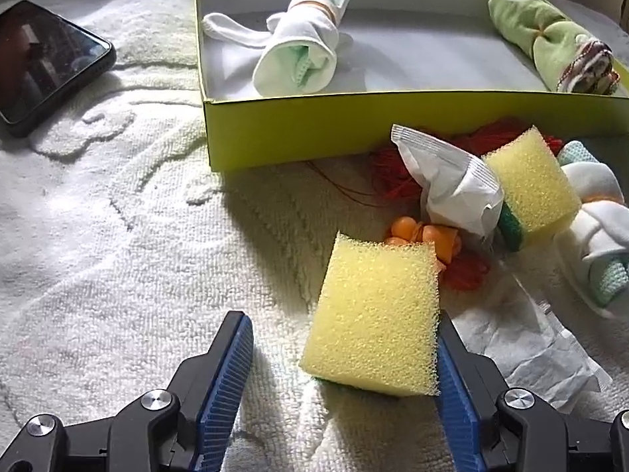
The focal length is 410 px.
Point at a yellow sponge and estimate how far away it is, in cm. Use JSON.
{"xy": [376, 315], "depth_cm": 10.5}
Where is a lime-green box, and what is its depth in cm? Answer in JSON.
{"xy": [336, 132], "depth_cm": 15.7}
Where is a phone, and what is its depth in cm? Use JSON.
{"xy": [34, 63], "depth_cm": 18.0}
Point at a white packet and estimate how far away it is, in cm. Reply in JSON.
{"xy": [452, 185], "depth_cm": 12.7}
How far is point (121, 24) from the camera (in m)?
0.220
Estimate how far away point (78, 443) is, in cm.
6.3
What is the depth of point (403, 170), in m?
0.158
